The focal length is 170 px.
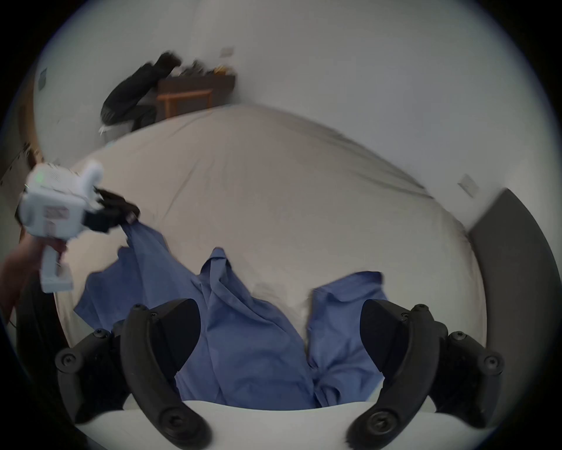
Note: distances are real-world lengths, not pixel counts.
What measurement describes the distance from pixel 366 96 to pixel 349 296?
3.681 ft

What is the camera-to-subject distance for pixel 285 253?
0.32 meters

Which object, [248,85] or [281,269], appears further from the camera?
[248,85]

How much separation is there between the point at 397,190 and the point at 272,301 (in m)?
0.74

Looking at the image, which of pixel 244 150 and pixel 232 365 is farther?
pixel 244 150

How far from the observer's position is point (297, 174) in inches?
20.12

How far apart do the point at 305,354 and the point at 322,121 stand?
4.136 ft

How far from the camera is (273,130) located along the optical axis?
748 millimetres

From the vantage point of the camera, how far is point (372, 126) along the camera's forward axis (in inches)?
33.29

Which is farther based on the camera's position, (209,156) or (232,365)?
(209,156)

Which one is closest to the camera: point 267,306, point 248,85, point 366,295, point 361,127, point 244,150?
point 267,306

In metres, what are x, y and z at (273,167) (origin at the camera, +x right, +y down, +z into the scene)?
(-0.026, -0.185, 0.512)

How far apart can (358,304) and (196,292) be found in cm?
28.1

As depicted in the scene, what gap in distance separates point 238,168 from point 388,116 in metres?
0.97

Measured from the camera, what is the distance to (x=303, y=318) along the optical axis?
0.25m

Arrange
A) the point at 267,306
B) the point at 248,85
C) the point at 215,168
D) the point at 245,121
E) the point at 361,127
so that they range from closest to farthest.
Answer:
the point at 267,306, the point at 215,168, the point at 245,121, the point at 361,127, the point at 248,85

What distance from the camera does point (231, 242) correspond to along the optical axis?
0.31 m

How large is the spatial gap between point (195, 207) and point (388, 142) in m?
1.13

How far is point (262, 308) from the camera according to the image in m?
0.24

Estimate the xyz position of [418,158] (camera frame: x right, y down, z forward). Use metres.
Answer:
(0.882, -0.427, 0.773)

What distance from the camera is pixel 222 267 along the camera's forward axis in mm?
257

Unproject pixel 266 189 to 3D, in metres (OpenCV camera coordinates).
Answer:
(-0.039, -0.096, 0.434)

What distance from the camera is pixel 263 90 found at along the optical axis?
106.4cm
